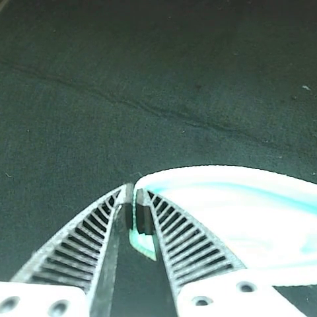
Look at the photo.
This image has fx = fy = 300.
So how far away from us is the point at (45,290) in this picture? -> 3.0 in
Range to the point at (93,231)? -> 4.4 in
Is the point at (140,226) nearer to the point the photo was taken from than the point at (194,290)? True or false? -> false
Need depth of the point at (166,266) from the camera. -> 3.6 in
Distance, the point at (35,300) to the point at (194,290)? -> 1.5 in
